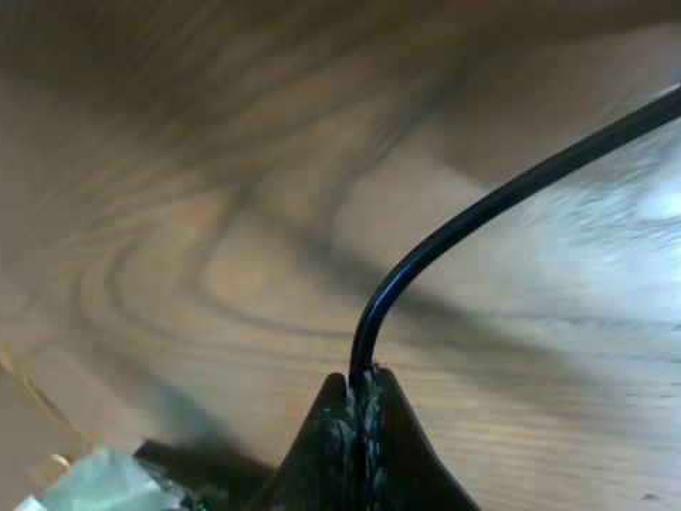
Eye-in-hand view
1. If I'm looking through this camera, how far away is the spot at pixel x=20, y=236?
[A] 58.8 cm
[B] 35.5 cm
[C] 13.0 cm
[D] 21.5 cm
B
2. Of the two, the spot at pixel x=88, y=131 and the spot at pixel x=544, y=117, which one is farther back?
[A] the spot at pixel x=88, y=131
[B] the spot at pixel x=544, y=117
A
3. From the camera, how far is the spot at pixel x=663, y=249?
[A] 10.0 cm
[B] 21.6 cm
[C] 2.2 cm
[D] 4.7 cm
A
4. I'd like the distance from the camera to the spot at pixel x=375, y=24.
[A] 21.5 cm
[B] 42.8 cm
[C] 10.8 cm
C
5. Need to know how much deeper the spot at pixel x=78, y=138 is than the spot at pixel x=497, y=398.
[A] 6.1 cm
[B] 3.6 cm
A
